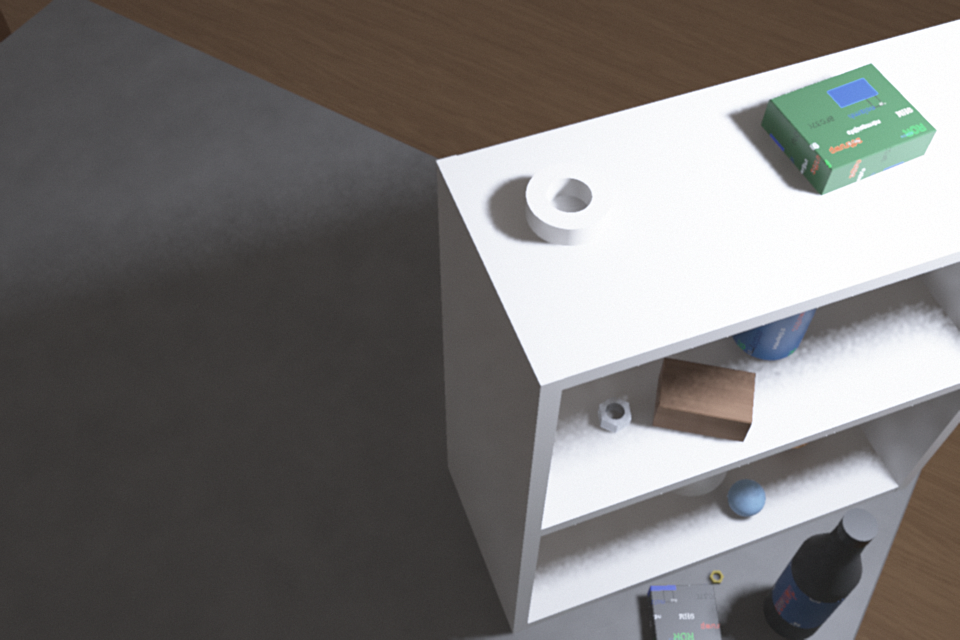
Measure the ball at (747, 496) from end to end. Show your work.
Real size ≈ 3.9 cm
Edges: (747, 479), (747, 516)
Size in pixels = 516 − 479 = 37 px
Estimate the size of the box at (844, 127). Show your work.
Real size ≈ 9.8 cm
Edges: (784, 151), (910, 102)
Size in pixels = √((910 − 784)² + (151 − 102)²) = 135 px
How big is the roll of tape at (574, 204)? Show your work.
Real size ≈ 5.7 cm
Edges: (526, 201), (610, 207)
Size in pixels = √((610 − 526)² + (207 − 201)²) = 84 px
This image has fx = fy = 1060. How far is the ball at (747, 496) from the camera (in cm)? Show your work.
Depth = focal length × real size ÷ size in pixels = 1060 × 3.9 ÷ 37 = 111.7 cm
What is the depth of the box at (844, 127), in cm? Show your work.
Depth = focal length × real size ÷ size in pixels = 1060 × 9.8 ÷ 135 = 76.9 cm
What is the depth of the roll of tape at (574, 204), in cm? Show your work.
Depth = focal length × real size ÷ size in pixels = 1060 × 5.7 ÷ 84 = 71.9 cm
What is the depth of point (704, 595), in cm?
108.3
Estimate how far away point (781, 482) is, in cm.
116.7
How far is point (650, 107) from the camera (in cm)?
80.3
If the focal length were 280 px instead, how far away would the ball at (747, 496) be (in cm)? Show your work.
Depth = focal length × real size ÷ size in pixels = 280 × 3.9 ÷ 37 = 29.5 cm
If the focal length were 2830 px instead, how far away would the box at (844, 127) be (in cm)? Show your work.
Depth = focal length × real size ÷ size in pixels = 2830 × 9.8 ÷ 135 = 205.4 cm
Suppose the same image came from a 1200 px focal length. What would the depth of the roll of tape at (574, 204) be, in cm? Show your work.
Depth = focal length × real size ÷ size in pixels = 1200 × 5.7 ÷ 84 = 81.4 cm
